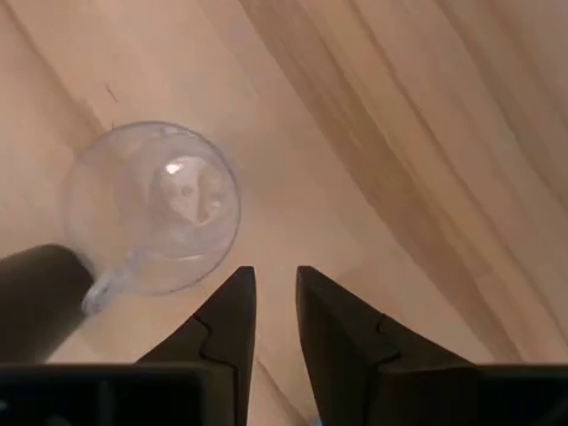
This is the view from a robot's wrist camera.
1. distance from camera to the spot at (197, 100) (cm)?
Depth: 22.1 cm.
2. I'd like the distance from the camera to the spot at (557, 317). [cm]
24.6 cm, roughly.
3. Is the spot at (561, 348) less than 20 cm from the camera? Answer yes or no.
No.
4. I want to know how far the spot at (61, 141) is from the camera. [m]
Roughly 0.221 m.
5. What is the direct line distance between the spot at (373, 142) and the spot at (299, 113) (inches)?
They're about 1.8 in apart.
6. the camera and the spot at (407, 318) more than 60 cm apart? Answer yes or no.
No.
